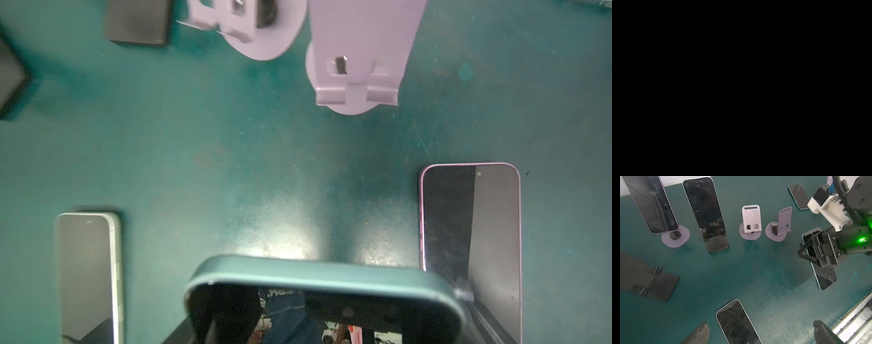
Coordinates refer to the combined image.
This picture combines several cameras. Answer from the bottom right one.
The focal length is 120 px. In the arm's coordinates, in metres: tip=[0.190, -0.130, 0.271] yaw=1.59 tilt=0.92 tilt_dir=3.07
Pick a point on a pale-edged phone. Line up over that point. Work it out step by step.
Pale-edged phone: pixel (740, 334)
Going straight down, the gripper lands at: (748, 325)
Error right in the picture ≈ -0.020 m
Error up in the picture ≈ -0.020 m
Picture right, in the arm's axes = (cos(yaw), sin(yaw)) = (cos(1.59), sin(1.59)) = (-0.019, 1.000)
Picture up, in the arm's axes = (-sin(yaw), cos(yaw)) = (-1.000, -0.019)
Move = error right × picture right + error up × picture up = -0.020 × (-0.019, 1.000) + (-0.020) × (-1.000, -0.019) = (0.020, -0.020) m
Goal = tip + move = (0.190, -0.130) + (0.020, -0.020) = (0.210, -0.150) m
Distance to move = √(0.020² + (-0.020)²) = 0.028 m
Lined up already (within 0.02 m)? 0.028 ≥ 0.02, so no
